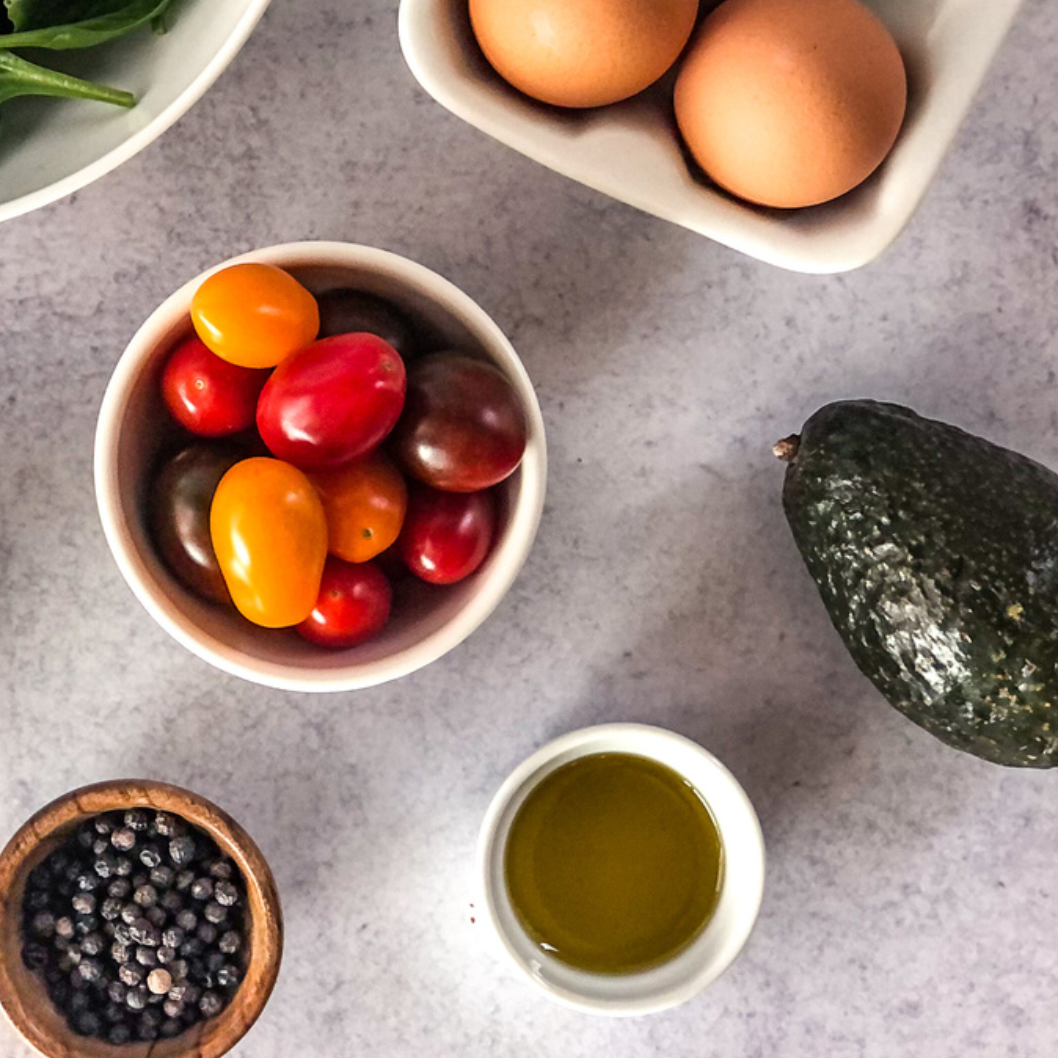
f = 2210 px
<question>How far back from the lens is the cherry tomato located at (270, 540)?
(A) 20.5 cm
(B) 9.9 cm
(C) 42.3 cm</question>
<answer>(C) 42.3 cm</answer>
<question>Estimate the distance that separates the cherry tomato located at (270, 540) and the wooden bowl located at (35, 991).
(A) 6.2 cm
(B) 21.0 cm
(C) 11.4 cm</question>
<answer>(C) 11.4 cm</answer>
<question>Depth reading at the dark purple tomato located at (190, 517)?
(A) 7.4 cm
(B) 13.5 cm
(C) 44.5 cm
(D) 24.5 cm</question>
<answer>(C) 44.5 cm</answer>
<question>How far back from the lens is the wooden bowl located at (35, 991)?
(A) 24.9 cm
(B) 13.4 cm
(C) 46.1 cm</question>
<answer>(C) 46.1 cm</answer>
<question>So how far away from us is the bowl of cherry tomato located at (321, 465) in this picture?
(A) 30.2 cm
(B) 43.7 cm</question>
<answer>(B) 43.7 cm</answer>
